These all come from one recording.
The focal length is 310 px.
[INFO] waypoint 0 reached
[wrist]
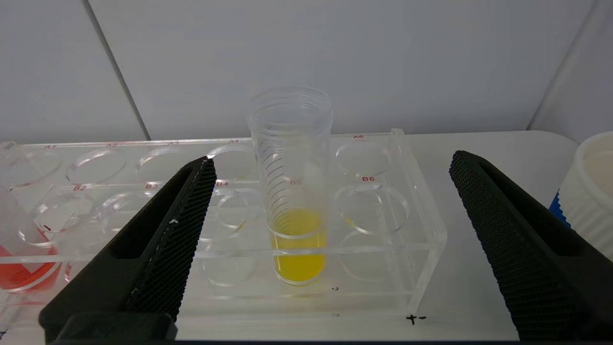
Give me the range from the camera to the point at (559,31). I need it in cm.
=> 26.7 cm
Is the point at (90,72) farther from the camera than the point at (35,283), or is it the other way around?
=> the point at (90,72)
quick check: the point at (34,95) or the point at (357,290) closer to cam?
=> the point at (357,290)
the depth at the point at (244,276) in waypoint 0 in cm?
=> 18.8 cm
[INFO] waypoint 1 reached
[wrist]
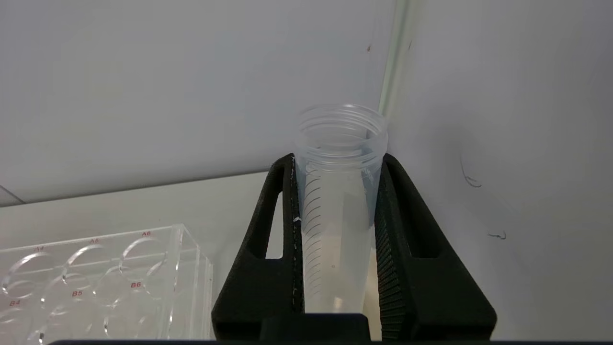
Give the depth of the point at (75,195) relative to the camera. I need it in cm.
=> 34.5 cm
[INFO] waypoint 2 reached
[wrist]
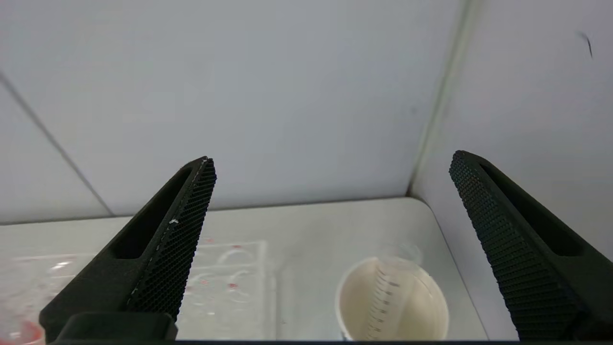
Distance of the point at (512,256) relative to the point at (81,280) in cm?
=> 11.0 cm
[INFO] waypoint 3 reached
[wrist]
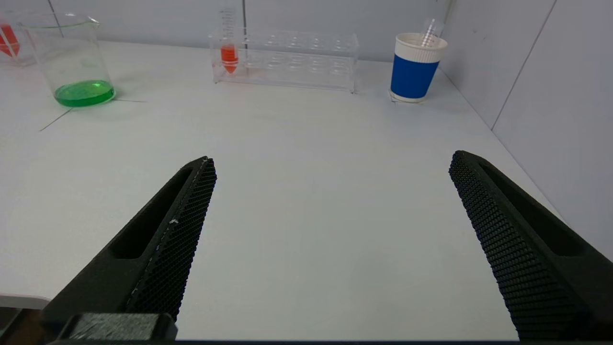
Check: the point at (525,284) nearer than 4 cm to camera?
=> no
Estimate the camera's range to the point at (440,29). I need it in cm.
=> 63.9 cm
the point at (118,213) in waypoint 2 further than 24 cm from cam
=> yes
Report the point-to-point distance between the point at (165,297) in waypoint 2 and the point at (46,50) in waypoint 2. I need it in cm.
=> 28.3 cm
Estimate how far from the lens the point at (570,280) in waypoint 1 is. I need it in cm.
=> 13.9 cm
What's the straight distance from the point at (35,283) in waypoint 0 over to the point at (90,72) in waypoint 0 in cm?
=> 18.8 cm
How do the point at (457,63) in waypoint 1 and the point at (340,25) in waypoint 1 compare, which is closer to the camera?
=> the point at (457,63) in waypoint 1
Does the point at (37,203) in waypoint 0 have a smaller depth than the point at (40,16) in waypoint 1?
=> yes
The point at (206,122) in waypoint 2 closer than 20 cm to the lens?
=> no
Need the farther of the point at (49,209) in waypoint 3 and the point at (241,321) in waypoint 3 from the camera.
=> the point at (49,209) in waypoint 3
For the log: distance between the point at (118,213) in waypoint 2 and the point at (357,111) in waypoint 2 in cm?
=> 33.4 cm
